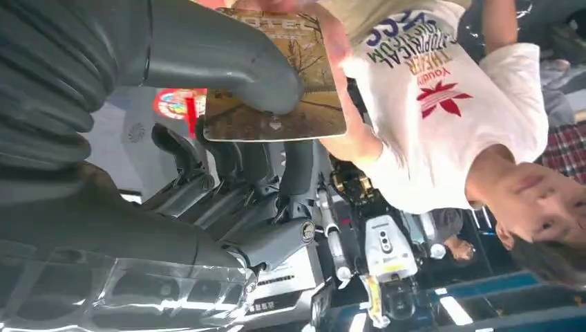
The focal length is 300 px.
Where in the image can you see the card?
(312, 116)

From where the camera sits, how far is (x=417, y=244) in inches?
74.46

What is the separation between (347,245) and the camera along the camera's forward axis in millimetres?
1955
